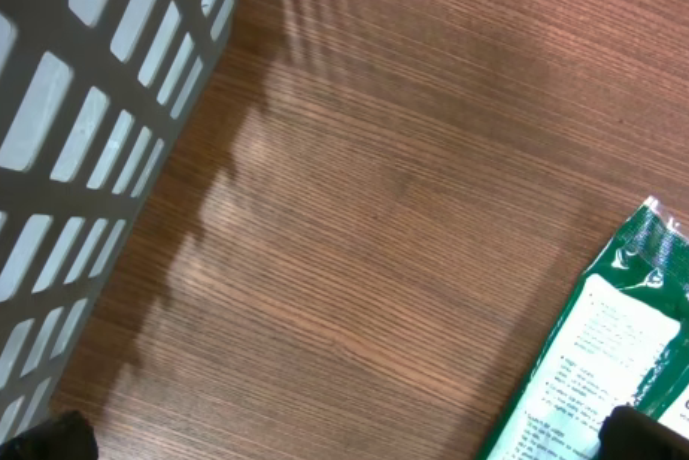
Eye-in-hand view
Input: How far should the end effector advance along its axis to be level with the packet, in mm? Just the number.
Output: 133
Input: need to line the fingers up with the packet, which way, left or right?
Output: right
